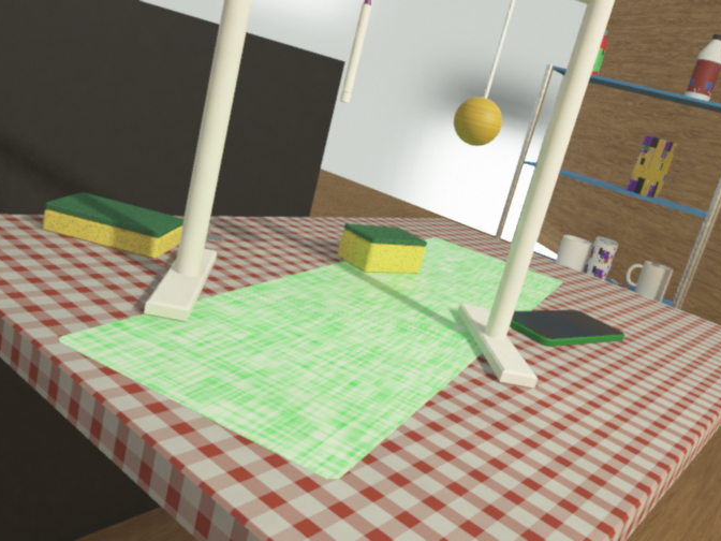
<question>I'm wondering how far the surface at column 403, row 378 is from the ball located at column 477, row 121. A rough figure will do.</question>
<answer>0.21 m.</answer>
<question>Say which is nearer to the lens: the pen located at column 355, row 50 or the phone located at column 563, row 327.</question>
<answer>The pen.</answer>
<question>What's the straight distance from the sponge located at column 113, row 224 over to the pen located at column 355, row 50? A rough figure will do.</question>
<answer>0.27 m.</answer>
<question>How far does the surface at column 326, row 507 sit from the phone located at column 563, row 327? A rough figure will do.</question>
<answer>0.44 m.</answer>
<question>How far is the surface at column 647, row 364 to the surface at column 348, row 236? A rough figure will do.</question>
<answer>0.35 m.</answer>
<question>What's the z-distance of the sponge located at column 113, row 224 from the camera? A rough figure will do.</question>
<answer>0.61 m.</answer>
